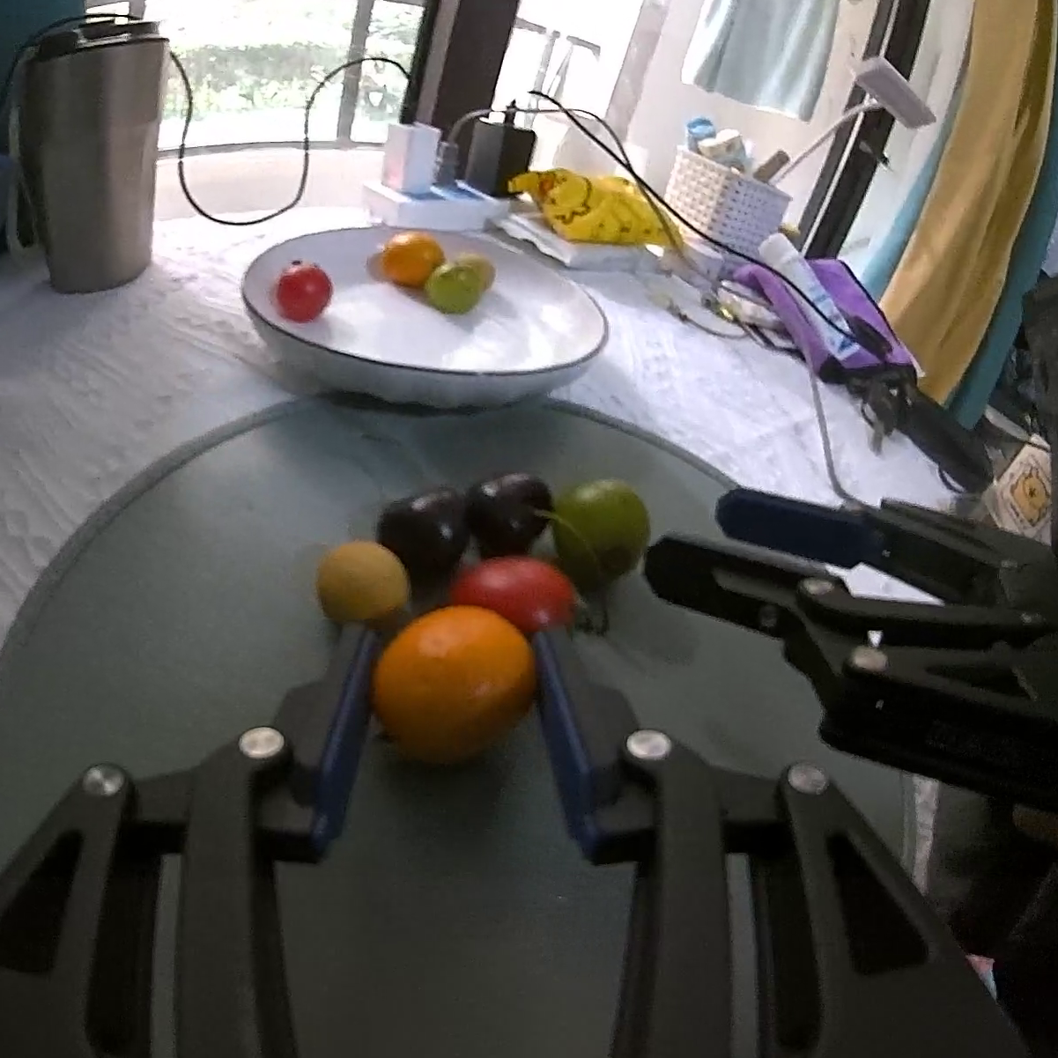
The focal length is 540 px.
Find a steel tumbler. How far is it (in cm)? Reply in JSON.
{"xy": [93, 161], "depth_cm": 19.4}
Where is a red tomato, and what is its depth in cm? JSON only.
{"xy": [305, 291], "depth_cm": 23.1}
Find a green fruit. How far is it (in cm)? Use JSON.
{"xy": [456, 286], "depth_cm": 25.7}
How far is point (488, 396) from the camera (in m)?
0.20
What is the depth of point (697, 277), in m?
0.41
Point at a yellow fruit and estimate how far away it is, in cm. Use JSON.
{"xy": [362, 581], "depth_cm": 13.4}
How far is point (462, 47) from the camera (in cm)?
35.9
